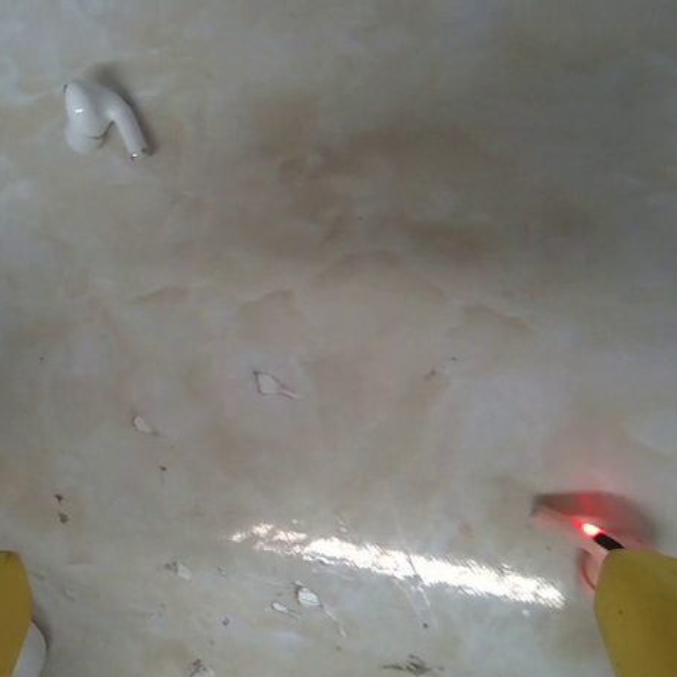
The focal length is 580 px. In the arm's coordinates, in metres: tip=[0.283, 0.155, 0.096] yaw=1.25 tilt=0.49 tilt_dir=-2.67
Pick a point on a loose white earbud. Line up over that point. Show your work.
Loose white earbud: pixel (101, 121)
Going straight down, the gripper lands at: (415, 447)
Gap right in the image ≈ -0.105 m
Gap up in the image ≈ 0.103 m
Image right, in the arm's axes = (cos(yaw), sin(yaw)) = (cos(1.25), sin(1.25)) = (0.315, 0.949)
Image up, in the arm's axes = (-sin(yaw), cos(yaw)) = (-0.949, 0.315)
Move = gap right * image right + gap up * image up = -0.105 * (0.315, 0.949) + 0.103 * (-0.949, 0.315) = (-0.131, -0.067) m
Goal = tip + move = (0.283, 0.155) + (-0.131, -0.067) = (0.152, 0.088) m
Distance to move = sqrt((-0.131)^2 + (-0.067)^2) = 0.147 m
Lined up to begin with (within 0.02 m)? 0.147 >= 0.02, so no
